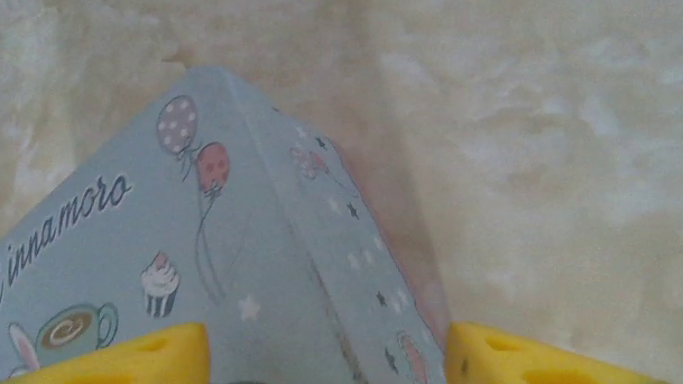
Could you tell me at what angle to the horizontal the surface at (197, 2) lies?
0 degrees
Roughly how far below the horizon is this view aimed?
62 degrees
